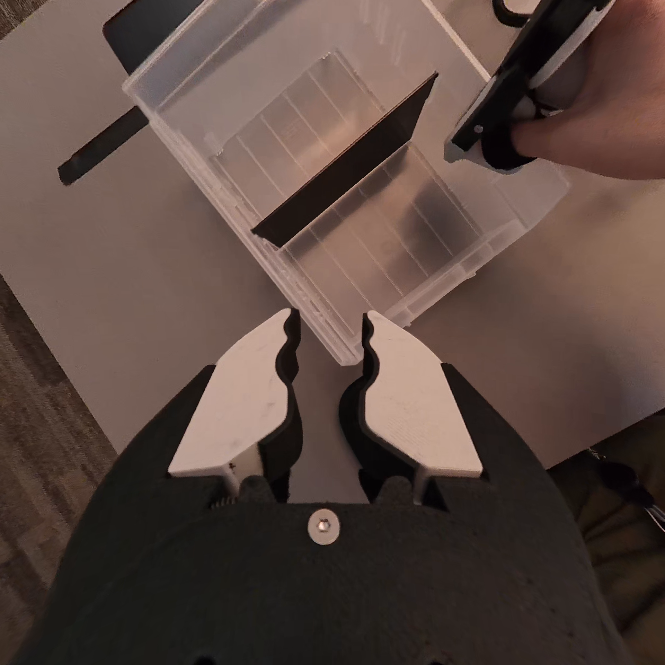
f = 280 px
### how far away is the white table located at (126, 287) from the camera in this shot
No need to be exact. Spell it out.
Thirty-four centimetres

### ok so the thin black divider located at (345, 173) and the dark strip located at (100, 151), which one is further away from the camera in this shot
The dark strip

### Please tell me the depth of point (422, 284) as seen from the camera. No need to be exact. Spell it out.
Thirty-one centimetres

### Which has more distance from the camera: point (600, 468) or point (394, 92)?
Point (600, 468)

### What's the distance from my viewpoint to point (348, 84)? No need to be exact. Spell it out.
Thirty centimetres

